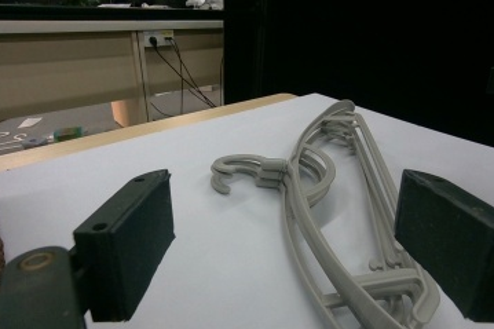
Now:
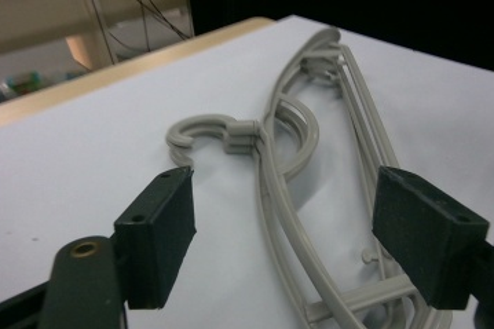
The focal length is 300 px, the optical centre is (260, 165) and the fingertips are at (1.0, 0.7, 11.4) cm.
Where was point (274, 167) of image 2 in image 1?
[299, 191]
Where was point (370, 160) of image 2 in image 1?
[379, 201]
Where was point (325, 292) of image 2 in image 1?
[341, 278]
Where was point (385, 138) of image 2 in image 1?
[393, 186]
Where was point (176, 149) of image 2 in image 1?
[219, 176]
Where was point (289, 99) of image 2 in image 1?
[312, 148]
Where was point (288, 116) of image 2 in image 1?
[310, 162]
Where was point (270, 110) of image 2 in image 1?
[296, 153]
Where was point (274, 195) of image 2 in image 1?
[298, 214]
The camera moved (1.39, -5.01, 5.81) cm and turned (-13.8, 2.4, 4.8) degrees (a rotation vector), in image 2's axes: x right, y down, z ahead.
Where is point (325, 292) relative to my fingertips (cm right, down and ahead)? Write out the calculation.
Same point in image 1: (341, 278)
Lens distortion: small
With the camera's turn undone = (341, 278) rotated by (13.8, -2.4, -4.8) degrees = (329, 194)
Disparity in y = 194 - 292 = -98 px
Pixels from centre = 194 - 165 = 29 px
Depth = (focal length * move down - pixels from centre * move ahead) / disparity = (300 * (-5.01) - 29 * 5.81) / (-98) = (-1503 - 168.49) / (-98) = -1671.49 / (-98) = 17.1 cm
Right of the camera = (x - centre x) * depth / focal length = (325 - 260) * 17.1 / 300 = 3.7 cm
Down from the camera = (y - centre y) * depth / focal length = (292 - 165) * 17.1 / 300 = 7.2 cm
Offset = (right, down, depth) - fingertips = (3.7, 7.2, 17.1) - (1.0, 0.7, 11.4) = (2.7, 6.5, 5.7) cm
Between the fingers? no
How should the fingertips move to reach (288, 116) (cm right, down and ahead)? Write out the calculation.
Same point in image 1: (310, 162)
Lens distortion: small
With the camera's turn undone = (310, 162) rotated by (13.8, -2.4, -4.8) degrees = (295, 85)
Disparity in y = 85 - 116 = -31 px
Pixels from centre = 85 - 165 = -80 px
Depth = (focal length * move down - pixels from centre * move ahead) / disparity = (300 * (-5.01) - (-80) * 5.81) / (-31) = (-1503 - (-464.8)) / (-31) = -1038.2 / (-31) = 33.5 cm
Right of the camera = (x - centre x) * depth / focal length = (288 - 260) * 33.5 / 300 = 3.1 cm
Down from the camera = (y - centre y) * depth / focal length = (116 - 165) * 33.5 / 300 = -5.5 cm
Offset = (right, down, depth) - fingertips = (3.1, -5.5, 33.5) - (1.0, 0.7, 11.4) = (2.1, -6.2, 22.1) cm
Between the fingers? no
